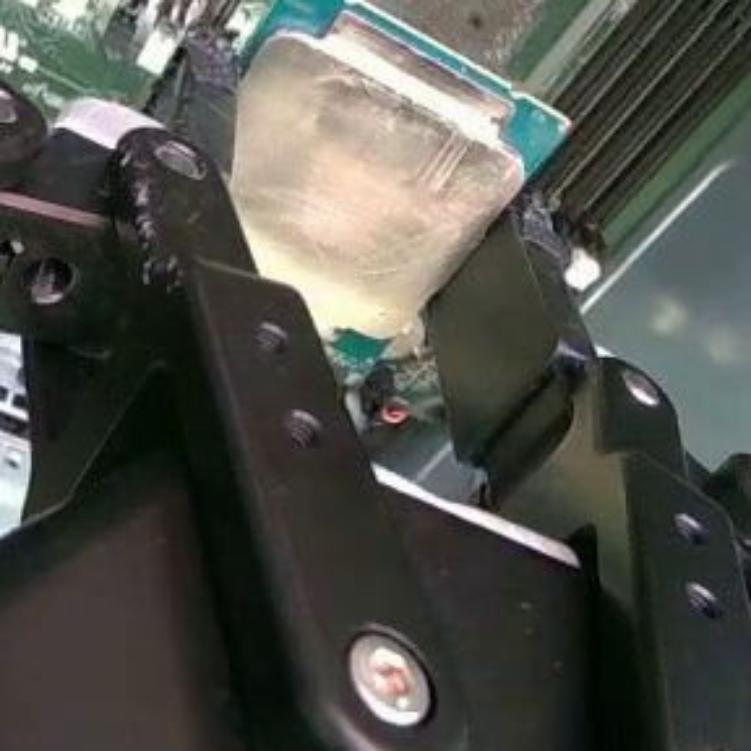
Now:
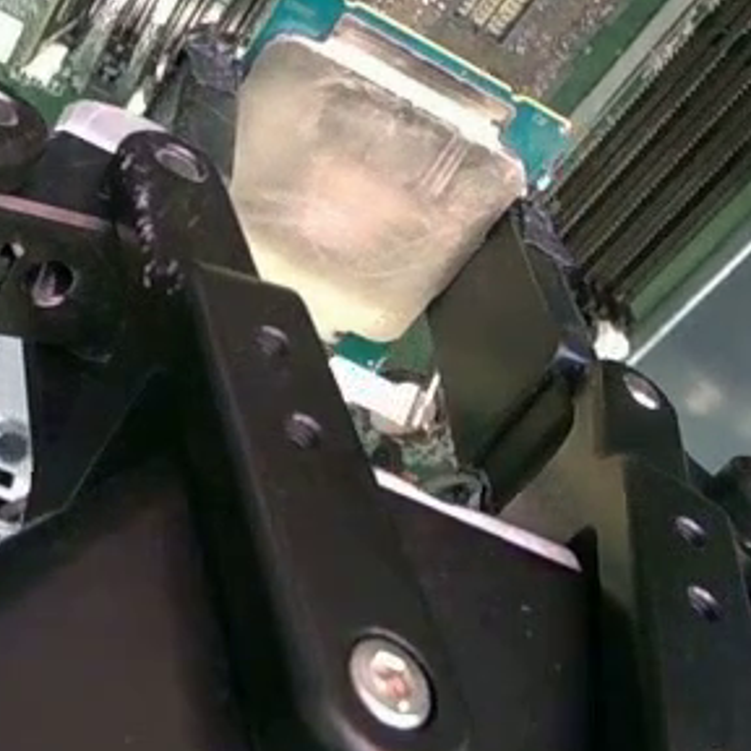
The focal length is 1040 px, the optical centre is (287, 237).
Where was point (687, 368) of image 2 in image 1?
[654, 292]
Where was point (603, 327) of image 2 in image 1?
[576, 253]
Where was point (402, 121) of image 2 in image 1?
moved
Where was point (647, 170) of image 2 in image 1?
[615, 107]
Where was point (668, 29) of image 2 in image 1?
out of view
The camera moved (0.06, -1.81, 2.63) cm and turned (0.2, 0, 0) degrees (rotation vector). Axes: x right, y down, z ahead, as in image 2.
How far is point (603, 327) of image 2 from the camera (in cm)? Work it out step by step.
Same point in image 1: (576, 253)
Lens distortion: small
Without the rotation = (576, 253) rotated by (-0.2, 0, 0) degrees = (576, 257)
Disparity in y = 257 − 327 = -70 px
Pixels from centre = 257 − 237 = 20 px
Depth = (focal length × move down − pixels from centre × move ahead) ÷ disparity = (1040 × (-1.81) − 20 × 2.63) ÷ (-70) = (-1882.4 − 52.6) ÷ (-70) = -1935 ÷ (-70) = 27.6 cm
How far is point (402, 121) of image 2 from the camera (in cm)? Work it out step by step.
Same point in image 1: it moved, so can't triangulate
Depth by eye ≈ 14.0 cm
